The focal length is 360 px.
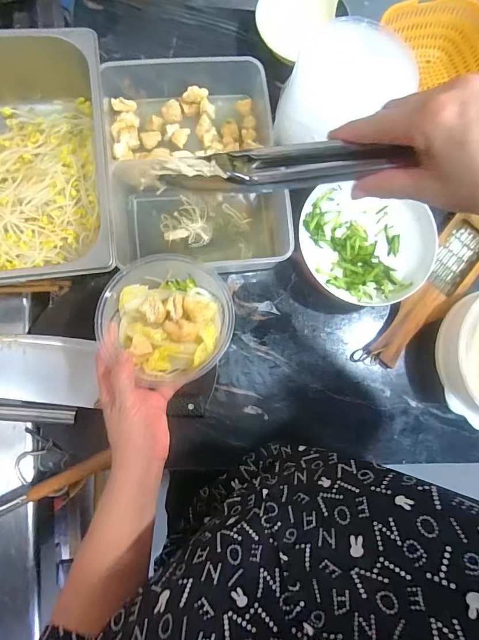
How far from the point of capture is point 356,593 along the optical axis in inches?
8.60

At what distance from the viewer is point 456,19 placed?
542 mm

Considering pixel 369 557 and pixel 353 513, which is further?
pixel 353 513

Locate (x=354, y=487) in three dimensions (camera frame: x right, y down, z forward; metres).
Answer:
(0.088, 0.128, 0.275)

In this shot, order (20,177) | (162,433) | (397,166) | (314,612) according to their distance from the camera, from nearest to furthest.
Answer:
(314,612) → (397,166) → (162,433) → (20,177)

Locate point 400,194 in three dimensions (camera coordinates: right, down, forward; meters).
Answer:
(0.115, -0.089, 0.257)

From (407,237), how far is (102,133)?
44.0 cm

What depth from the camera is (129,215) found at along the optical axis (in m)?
0.530

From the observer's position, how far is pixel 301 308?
21.45 inches

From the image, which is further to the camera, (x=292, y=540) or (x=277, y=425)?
(x=277, y=425)

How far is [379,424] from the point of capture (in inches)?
20.81

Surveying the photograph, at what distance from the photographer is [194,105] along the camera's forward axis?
54.6cm

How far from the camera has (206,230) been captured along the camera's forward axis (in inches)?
21.27

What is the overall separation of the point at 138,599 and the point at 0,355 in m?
0.353

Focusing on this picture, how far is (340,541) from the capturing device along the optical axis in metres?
0.253

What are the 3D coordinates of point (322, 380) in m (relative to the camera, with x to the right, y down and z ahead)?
(0.123, 0.090, 0.534)

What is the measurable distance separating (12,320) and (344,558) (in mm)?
495

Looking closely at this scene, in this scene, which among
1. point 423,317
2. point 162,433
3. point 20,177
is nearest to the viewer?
point 162,433

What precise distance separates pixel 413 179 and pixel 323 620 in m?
0.282

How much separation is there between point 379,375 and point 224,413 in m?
0.237

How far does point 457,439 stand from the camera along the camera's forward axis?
21.13 inches

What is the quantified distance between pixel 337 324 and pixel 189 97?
40.6cm

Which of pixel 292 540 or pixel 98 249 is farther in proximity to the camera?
pixel 98 249
